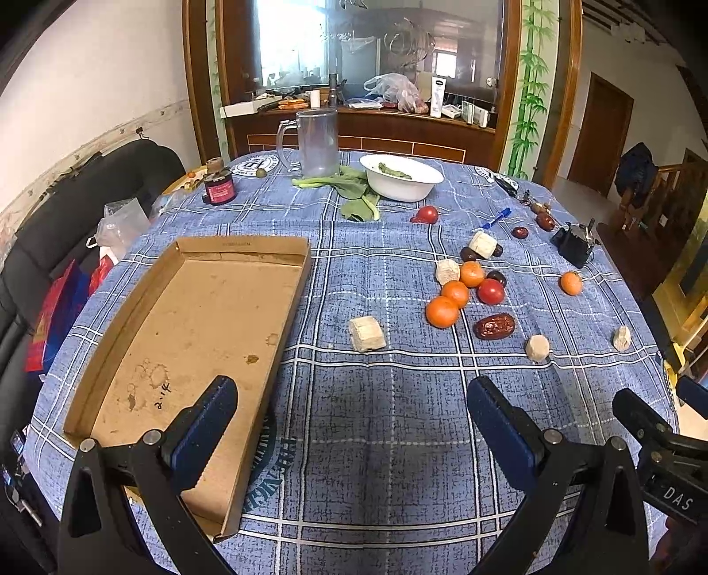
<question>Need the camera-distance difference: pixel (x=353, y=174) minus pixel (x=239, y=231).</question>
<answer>13 cm.</answer>
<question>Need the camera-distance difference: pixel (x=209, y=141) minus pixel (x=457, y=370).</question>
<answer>98 cm.</answer>
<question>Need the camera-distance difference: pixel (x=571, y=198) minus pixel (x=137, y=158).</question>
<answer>173 cm.</answer>
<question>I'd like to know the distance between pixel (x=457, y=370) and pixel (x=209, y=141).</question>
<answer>166 cm.</answer>
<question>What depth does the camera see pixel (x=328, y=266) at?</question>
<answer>33 cm.</answer>
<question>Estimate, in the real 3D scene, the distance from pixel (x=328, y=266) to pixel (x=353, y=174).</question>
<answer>26 cm.</answer>
